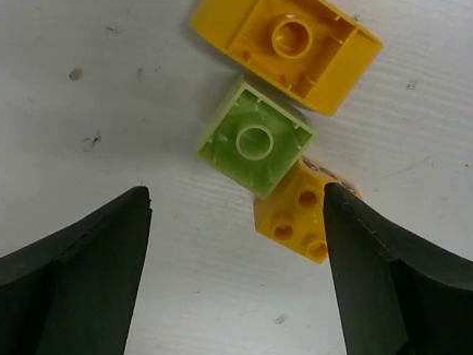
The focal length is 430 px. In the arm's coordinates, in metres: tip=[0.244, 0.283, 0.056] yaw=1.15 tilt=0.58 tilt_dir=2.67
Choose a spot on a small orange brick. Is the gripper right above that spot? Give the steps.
Small orange brick: pixel (299, 212)
Spot straight below the gripper: (236, 184)
Gap right in the image ≈ 0.023 m
Gap up in the image ≈ -0.014 m
Image right, in the arm's axes = (cos(yaw), sin(yaw)) = (cos(1.15), sin(1.15)) = (0.408, 0.913)
Image up, in the arm's axes = (-sin(yaw), cos(yaw)) = (-0.913, 0.408)
Move = gap right * image right + gap up * image up = 0.023 * (0.408, 0.913) + (-0.014) * (-0.913, 0.408) = (0.022, 0.015) m
New position = tip + move = (0.244, 0.283) + (0.022, 0.015) = (0.266, 0.298) m
Distance to move = sqrt(0.022^2 + 0.015^2) = 0.027 m
Lined up (within 0.02 m)? 0.027 >= 0.02, so no
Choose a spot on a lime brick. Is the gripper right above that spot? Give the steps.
Lime brick: pixel (256, 137)
Spot straight below the gripper: (236, 184)
Gap right in the image ≈ 0.007 m
Gap up in the image ≈ 0.018 m
Image right, in the arm's axes = (cos(yaw), sin(yaw)) = (cos(1.15), sin(1.15)) = (0.408, 0.913)
Image up, in the arm's axes = (-sin(yaw), cos(yaw)) = (-0.913, 0.408)
Move = gap right * image right + gap up * image up = 0.007 * (0.408, 0.913) + 0.018 * (-0.913, 0.408) = (-0.014, 0.014) m
New position = tip + move = (0.244, 0.283) + (-0.014, 0.014) = (0.230, 0.297) m
Distance to move = sqrt((-0.014)^2 + 0.014^2) = 0.01980 m
Lined up (within 0.02 m)? 0.01980 < 0.02, so yes
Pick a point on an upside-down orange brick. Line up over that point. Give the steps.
Upside-down orange brick: pixel (284, 28)
Spot straight below the gripper: (236, 184)
Gap right in the image ≈ 0.018 m
Gap up in the image ≈ 0.054 m
Image right, in the arm's axes = (cos(yaw), sin(yaw)) = (cos(1.15), sin(1.15)) = (0.408, 0.913)
Image up, in the arm's axes = (-sin(yaw), cos(yaw)) = (-0.913, 0.408)
Move = gap right * image right + gap up * image up = 0.018 * (0.408, 0.913) + 0.054 * (-0.913, 0.408) = (-0.042, 0.038) m
New position = tip + move = (0.244, 0.283) + (-0.042, 0.038) = (0.202, 0.321) m
Distance to move = sqrt((-0.042)^2 + 0.038^2) = 0.057 m
Lined up before the move (within 0.02 m)? 0.057 >= 0.02, so no
